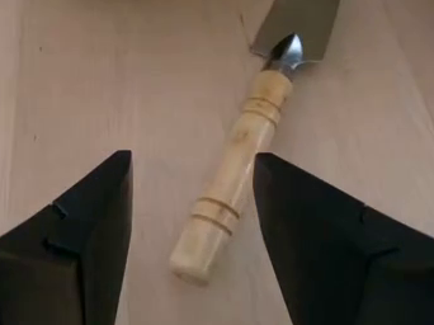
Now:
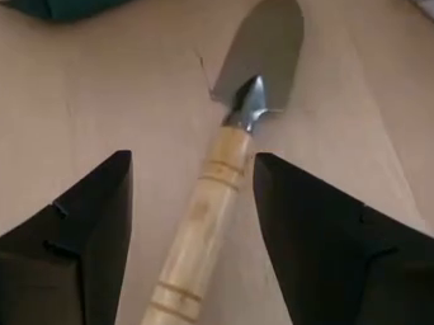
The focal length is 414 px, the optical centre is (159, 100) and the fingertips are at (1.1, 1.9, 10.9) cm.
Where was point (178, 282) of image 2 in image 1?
[217, 195]
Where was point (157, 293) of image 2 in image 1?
[198, 207]
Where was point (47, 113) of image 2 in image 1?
[97, 59]
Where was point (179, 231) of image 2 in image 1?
[221, 153]
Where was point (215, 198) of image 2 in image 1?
[254, 129]
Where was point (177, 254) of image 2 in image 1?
[217, 172]
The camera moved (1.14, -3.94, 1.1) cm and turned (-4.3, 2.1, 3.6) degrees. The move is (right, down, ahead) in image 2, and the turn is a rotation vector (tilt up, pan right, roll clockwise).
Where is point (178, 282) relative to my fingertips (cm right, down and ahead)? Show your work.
Same point in image 1: (217, 195)
Lens distortion: small
With the camera's turn undone = (217, 195) rotated by (4.3, -2.1, -3.6) degrees = (206, 159)
Disparity in y = 159 - 282 = -123 px
Pixels from centre = 159 - 100 = 59 px
Depth = (focal length * move down - pixels from centre * move ahead) / disparity = (414 * (-3.94) - 59 * 1.1) / (-123) = (-1631.16 - 64.9) / (-123) = -1696.06 / (-123) = 13.8 cm
Right of the camera = (x - centre x) * depth / focal length = (178 - 159) * 13.8 / 414 = 0.6 cm
Down from the camera = (y - centre y) * depth / focal length = (282 - 100) * 13.8 / 414 = 6.1 cm
From the fingertips = (right, down, depth) - fingertips = (0.6, 6.1, 13.8) - (1.1, 1.9, 10.9) = (-0.5, 4.2, 2.9) cm
Between the fingers? no
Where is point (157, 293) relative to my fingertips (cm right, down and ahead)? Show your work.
Same point in image 1: (198, 207)
Lens distortion: small
With the camera's turn undone = (198, 207) rotated by (4.3, -2.1, -3.6) degrees = (188, 172)
Disparity in y = 172 - 293 = -121 px
Pixels from centre = 172 - 100 = 72 px
Depth = (focal length * move down - pixels from centre * move ahead) / disparity = (414 * (-3.94) - 72 * 1.1) / (-121) = (-1631.16 - 79.2) / (-121) = -1710.36 / (-121) = 14.1 cm
Right of the camera = (x - centre x) * depth / focal length = (157 - 159) * 14.1 / 414 = -0.1 cm
Down from the camera = (y - centre y) * depth / focal length = (293 - 100) * 14.1 / 414 = 6.6 cm
From the fingertips = (right, down, depth) - fingertips = (-0.1, 6.6, 14.1) - (1.1, 1.9, 10.9) = (-1.2, 4.7, 3.2) cm
Between the fingers? no
